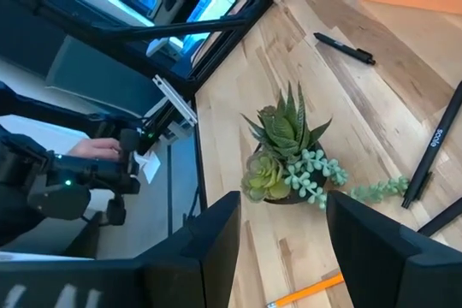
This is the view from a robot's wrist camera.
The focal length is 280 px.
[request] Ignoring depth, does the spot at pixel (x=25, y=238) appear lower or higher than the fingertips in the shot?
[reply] lower
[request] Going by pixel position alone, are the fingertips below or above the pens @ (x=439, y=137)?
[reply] below
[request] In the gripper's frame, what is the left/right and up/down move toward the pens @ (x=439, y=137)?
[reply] 16.0 cm to the right and 2.2 cm down
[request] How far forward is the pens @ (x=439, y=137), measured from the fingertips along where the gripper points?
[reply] roughly 15.7 cm
